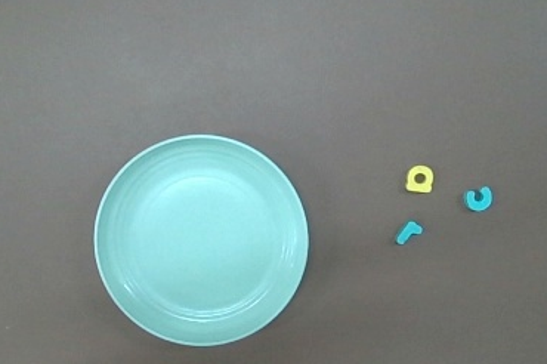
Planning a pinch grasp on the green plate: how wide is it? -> 20 cm.
